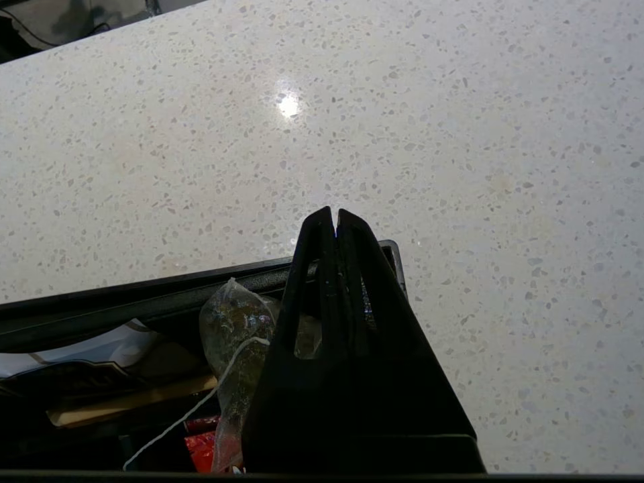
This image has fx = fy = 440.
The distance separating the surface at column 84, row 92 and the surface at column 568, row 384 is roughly 33 cm.
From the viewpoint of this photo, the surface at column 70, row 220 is 26 cm away.
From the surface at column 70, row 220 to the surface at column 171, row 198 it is 7 cm.
